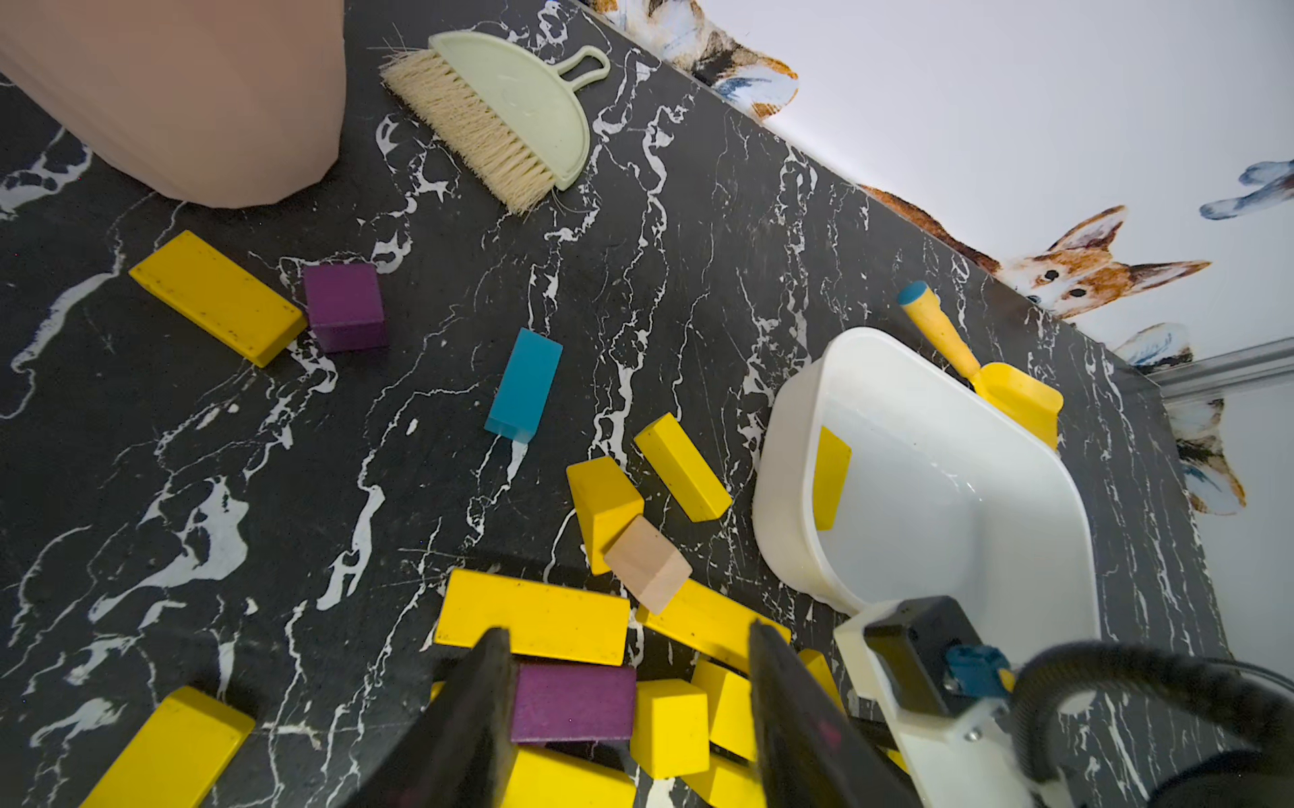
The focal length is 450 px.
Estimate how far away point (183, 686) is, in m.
0.171
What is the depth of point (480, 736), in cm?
6.7
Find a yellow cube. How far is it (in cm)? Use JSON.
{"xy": [671, 733], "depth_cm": 20.9}
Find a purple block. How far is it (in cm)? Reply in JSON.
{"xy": [344, 298], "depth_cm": 20.9}
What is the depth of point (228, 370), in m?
0.208
